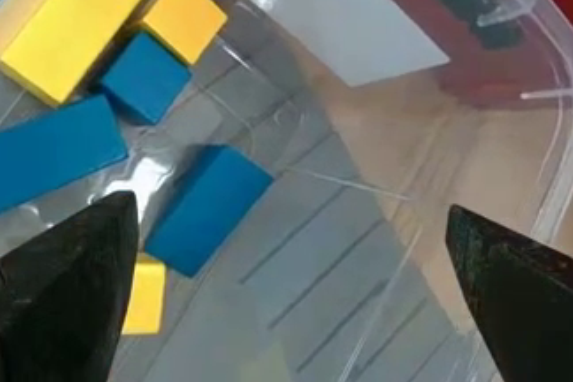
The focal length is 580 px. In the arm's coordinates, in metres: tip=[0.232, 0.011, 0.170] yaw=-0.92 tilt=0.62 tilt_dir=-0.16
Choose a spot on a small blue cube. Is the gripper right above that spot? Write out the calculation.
Small blue cube: at (145, 78)
Going straight down, the gripper lands at: (79, 179)
Gap right in the image ≈ 0.022 m
Gap up in the image ≈ 0.046 m
Image right, in the arm's axes = (cos(yaw), sin(yaw)) = (cos(-0.92), sin(-0.92)) = (0.606, -0.796)
Image up, in the arm's axes = (-sin(yaw), cos(yaw)) = (0.796, 0.606)
Move = gap right × image right + gap up × image up = 0.022 × (0.606, -0.796) + 0.046 × (0.796, 0.606) = (0.050, 0.010) m
Target = tip + move = (0.232, 0.011) + (0.050, 0.010) = (0.282, 0.021) m
Distance to move = √(0.050² + 0.010²) = 0.051 m
Lined up (within 0.02 m)? 0.051 ≥ 0.02, so no
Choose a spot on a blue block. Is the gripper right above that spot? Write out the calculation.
Blue block: at (62, 145)
Going straight down, the gripper lands at: (79, 179)
Gap right in the image ≈ -0.013 m
Gap up in the image ≈ 0.016 m
Image right, in the arm's axes = (cos(yaw), sin(yaw)) = (cos(-0.92), sin(-0.92)) = (0.606, -0.796)
Image up, in the arm's axes = (-sin(yaw), cos(yaw)) = (0.796, 0.606)
Move = gap right × image right + gap up × image up = -0.013 × (0.606, -0.796) + 0.016 × (0.796, 0.606) = (0.005, 0.020) m
Target = tip + move = (0.232, 0.011) + (0.005, 0.020) = (0.237, 0.031) m
Distance to move = √(0.005² + 0.020²) = 0.021 m
Lined up (within 0.02 m)? 0.021 ≥ 0.02, so no
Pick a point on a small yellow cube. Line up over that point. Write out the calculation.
Small yellow cube: at (184, 16)
Going straight down, the gripper lands at: (79, 179)
Gap right in the image ≈ 0.041 m
Gap up in the image ≈ 0.077 m
Image right, in the arm's axes = (cos(yaw), sin(yaw)) = (cos(-0.92), sin(-0.92)) = (0.606, -0.796)
Image up, in the arm's axes = (-sin(yaw), cos(yaw)) = (0.796, 0.606)
Move = gap right × image right + gap up × image up = 0.041 × (0.606, -0.796) + 0.077 × (0.796, 0.606) = (0.086, 0.014) m
Target = tip + move = (0.232, 0.011) + (0.086, 0.014) = (0.318, 0.025) m
Distance to move = √(0.086² + 0.014²) = 0.087 m
Lined up to begin with (within 0.02 m)? 0.087 ≥ 0.02, so no
